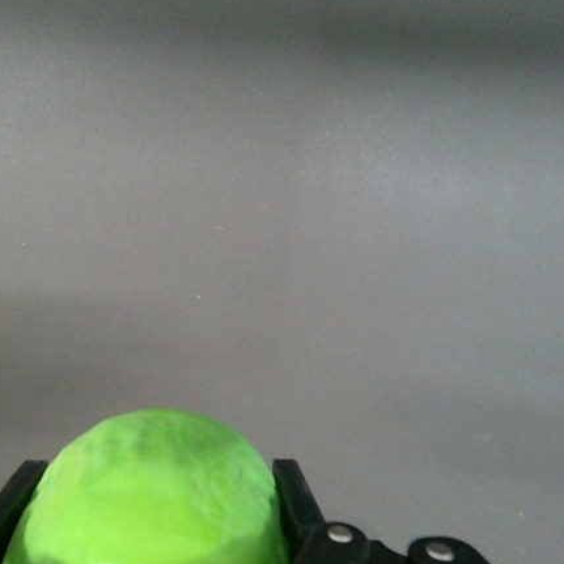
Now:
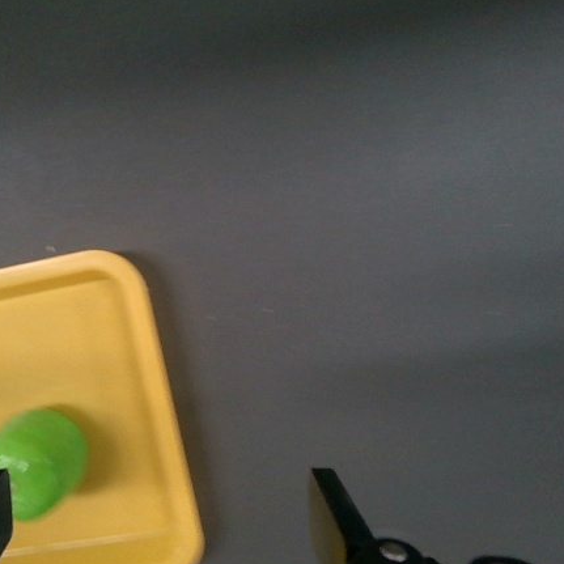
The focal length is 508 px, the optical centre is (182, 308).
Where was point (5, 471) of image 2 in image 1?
on the gripper
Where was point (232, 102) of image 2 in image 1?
[28, 63]
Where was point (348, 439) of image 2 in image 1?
[64, 367]
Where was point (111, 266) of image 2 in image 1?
out of view
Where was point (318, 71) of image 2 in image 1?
[102, 58]
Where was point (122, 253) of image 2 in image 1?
out of view
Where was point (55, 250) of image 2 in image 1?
out of view
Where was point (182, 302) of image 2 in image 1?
out of view
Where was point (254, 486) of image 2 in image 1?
out of view
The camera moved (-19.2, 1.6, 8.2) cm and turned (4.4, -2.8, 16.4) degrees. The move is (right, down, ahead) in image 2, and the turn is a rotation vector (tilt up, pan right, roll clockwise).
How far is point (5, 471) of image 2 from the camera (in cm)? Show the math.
In image 1: it moves with the camera, so can't triangulate
Depth: about 14.7 cm
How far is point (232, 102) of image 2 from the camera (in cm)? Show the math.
In image 1: (28, 63)
Lens distortion: small
Without the rotation = (28, 63) rotated by (-4.4, 2.8, -16.4) degrees = (4, 159)
Disparity in x = 4 - 232 = -228 px
Pixels from centre = 4 - 182 = -178 px
Depth = (focal length * move right - pixels from centre * move ahead) / disparity = (508 * (-19.2) - (-178) * 8.2) / (-228) = (-9753.6 - (-1459.6)) / (-228) = -8294 / (-228) = 36.4 cm
